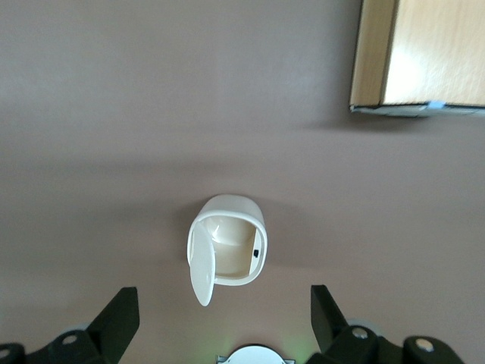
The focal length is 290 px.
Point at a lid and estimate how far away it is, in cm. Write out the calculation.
Location: (202, 262)
Edges: (202, 225), (202, 305)
Size in the image = 305 − 225 = 80 px
Physical size ≈ 12.3 cm
Distance = focal length × physical size / size in the image = 290 × 12.3 / 80 = 44.6 cm
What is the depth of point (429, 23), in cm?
37.6
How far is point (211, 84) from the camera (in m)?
0.548
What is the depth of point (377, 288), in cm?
63.3
